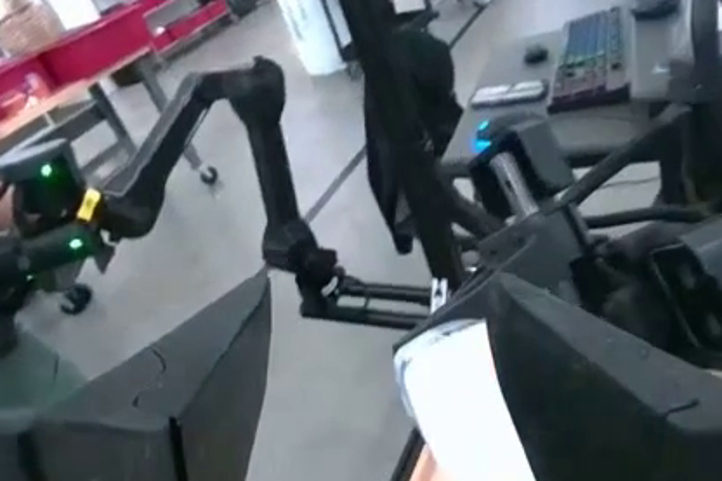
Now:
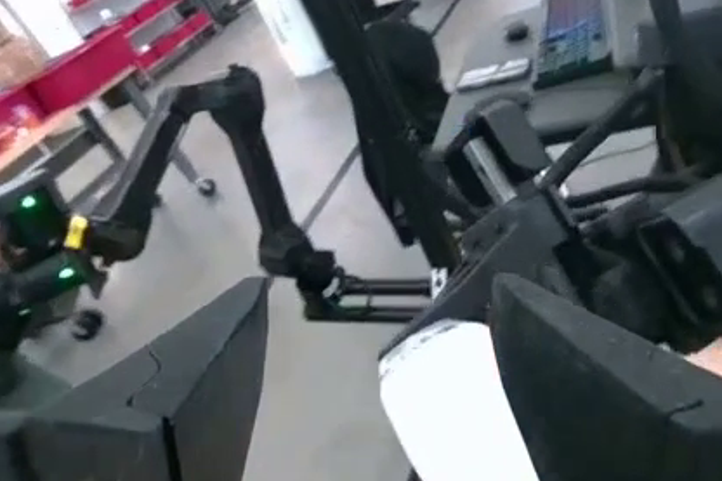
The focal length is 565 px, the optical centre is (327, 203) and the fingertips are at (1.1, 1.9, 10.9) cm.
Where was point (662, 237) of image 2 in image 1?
[675, 263]
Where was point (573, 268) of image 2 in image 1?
[585, 284]
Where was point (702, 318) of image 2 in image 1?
[703, 344]
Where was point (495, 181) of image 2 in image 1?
[519, 195]
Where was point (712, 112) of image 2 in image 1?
out of view
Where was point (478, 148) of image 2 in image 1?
[506, 162]
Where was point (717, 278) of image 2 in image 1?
out of view
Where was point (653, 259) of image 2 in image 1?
[663, 284]
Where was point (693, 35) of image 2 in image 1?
out of view
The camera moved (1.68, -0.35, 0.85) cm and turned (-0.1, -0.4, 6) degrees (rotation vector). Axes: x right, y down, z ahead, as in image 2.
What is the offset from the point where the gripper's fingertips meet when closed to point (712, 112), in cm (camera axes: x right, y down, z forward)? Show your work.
Match in image 1: out of view, so can't triangulate
Depth by eye ≈ 22.6 cm
Right of the camera ≈ 15.6 cm
Down from the camera ≈ -3.7 cm
From the fingertips = (right, down, depth) - fingertips = (15.6, -3.7, 22.6) - (1.1, 1.9, 10.9) = (14.5, -5.6, 11.7) cm
Is that point where the fingertips would close? no
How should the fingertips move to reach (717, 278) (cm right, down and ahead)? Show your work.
Match in image 1: out of view, so can't triangulate
Depth by eye ≈ 17.1 cm
Right of the camera = (x - centre x) · depth / focal length = (717 - 327) · 17.1 / 565 = 11.8 cm
Down from the camera = (y - centre y) · depth / focal length = (278 - 203) · 17.1 / 565 = 2.3 cm
From the fingertips = (right, down, depth) - fingertips = (11.8, 2.3, 17.1) - (1.1, 1.9, 10.9) = (10.7, 0.4, 6.2) cm
Is that point where the fingertips would close? no
